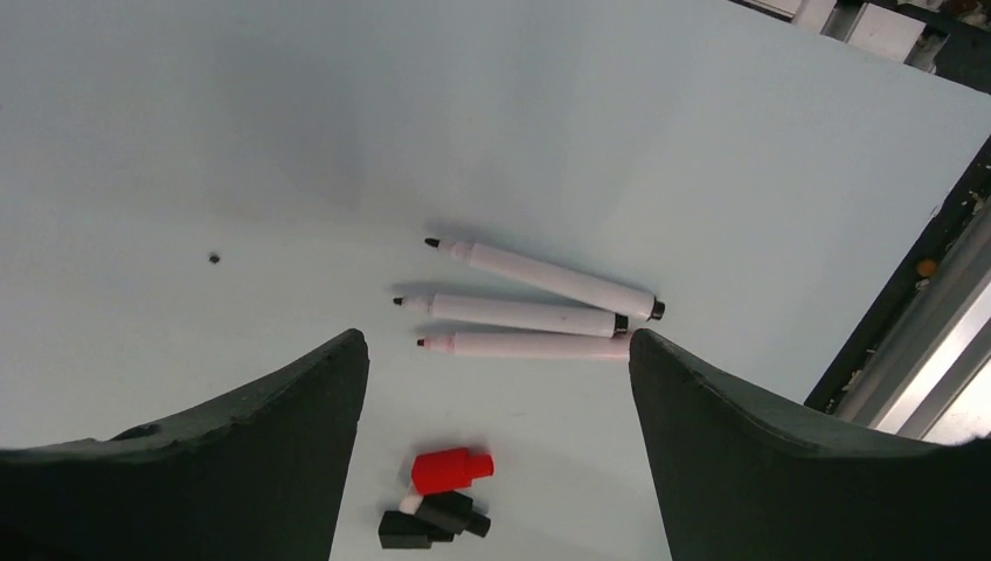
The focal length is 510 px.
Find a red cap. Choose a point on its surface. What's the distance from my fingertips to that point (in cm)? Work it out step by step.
Where the fingertips would meet: at (497, 342), depth: about 14.9 cm
Red cap: at (445, 470), depth: about 21.2 cm
Ahead = object depth - fingertip depth = 21.2 - 14.9 = 6.3 cm
Right of the fingertips: about -2.2 cm
Down from the fingertips: about 6.2 cm
Straight-line distance = sqrt(ahead^2 + right^2 + down^2) = sqrt(6.3^2 + (-2.2)^2 + 6.2^2) = 9.1 cm
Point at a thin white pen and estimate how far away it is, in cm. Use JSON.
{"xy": [500, 345], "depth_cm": 19.7}
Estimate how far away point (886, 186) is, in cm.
16.3
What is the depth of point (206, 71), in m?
0.172
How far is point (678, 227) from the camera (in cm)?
17.6
